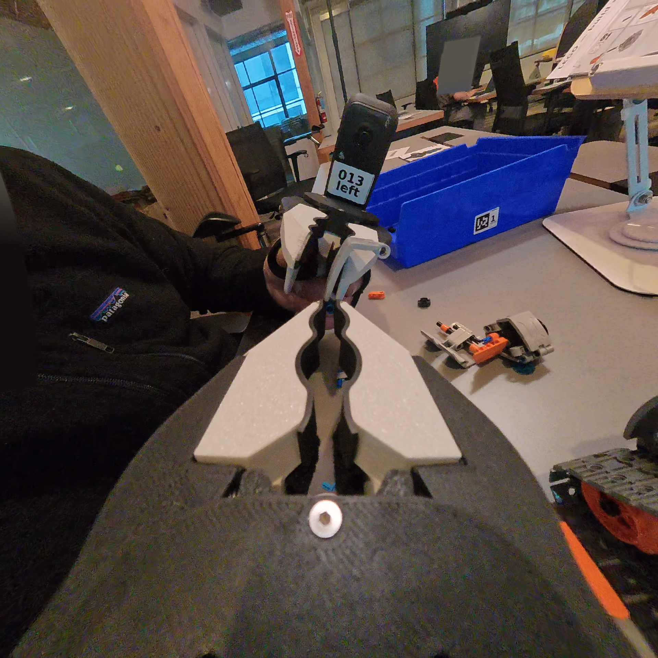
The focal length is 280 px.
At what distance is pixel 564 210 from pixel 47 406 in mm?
669

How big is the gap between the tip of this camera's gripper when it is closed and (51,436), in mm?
204

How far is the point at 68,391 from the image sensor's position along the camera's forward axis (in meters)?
0.196

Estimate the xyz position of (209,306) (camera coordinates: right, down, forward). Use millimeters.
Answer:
(-181, -35, 419)

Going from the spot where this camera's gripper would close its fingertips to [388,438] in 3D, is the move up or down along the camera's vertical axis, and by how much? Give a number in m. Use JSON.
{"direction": "down", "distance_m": 0.042}

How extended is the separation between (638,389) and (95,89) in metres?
0.940

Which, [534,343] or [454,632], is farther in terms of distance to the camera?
[534,343]

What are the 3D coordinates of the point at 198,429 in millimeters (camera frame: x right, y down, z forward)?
(-33, 25, 69)

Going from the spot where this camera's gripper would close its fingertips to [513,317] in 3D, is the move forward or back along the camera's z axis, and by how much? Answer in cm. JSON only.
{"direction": "forward", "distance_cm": 8.9}

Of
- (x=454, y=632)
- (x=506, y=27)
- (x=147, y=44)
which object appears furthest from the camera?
(x=506, y=27)

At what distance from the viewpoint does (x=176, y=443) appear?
6.6cm

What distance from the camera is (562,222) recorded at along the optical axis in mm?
412

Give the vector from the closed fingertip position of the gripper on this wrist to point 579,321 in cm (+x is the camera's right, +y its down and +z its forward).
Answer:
(24.6, 0.7, 12.0)

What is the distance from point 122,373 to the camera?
0.231 metres

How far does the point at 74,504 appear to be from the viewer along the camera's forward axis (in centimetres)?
18.6

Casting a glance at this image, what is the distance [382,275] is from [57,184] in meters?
0.398

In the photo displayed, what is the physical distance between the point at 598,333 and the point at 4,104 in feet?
13.374

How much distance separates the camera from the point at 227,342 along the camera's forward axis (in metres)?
0.355

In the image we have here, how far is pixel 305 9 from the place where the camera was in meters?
4.726

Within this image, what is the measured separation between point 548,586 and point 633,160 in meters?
0.524

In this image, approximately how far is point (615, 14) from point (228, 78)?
19.853 ft

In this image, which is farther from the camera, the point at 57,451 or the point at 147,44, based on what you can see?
the point at 147,44

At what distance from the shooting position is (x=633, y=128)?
32.5 centimetres

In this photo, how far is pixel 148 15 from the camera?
0.493 metres

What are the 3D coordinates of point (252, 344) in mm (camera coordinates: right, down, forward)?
(-97, 20, 349)

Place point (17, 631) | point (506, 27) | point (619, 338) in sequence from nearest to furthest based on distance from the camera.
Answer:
1. point (17, 631)
2. point (619, 338)
3. point (506, 27)

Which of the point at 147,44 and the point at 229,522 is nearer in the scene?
the point at 229,522
